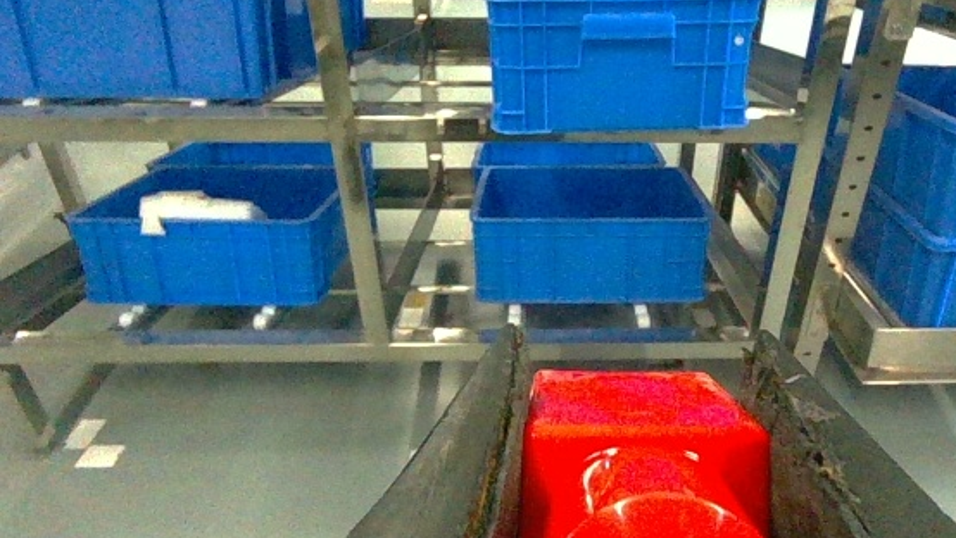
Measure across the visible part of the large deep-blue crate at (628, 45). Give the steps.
Physical size ≈ 30.6 cm
Edge pixels: (490, 49), (749, 43)
Size in the image = √((749 - 490)² + (49 - 43)²) = 259 px
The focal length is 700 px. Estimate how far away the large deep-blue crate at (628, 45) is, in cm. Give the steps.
Distance = focal length · physical size / size in the image = 700 · 30.6 / 259 = 82.7 cm
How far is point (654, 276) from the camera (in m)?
1.250
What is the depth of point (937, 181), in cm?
98.8
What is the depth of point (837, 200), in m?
1.072
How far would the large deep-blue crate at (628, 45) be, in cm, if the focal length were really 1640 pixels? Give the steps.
Distance = focal length · physical size / size in the image = 1640 · 30.6 / 259 = 193.8 cm
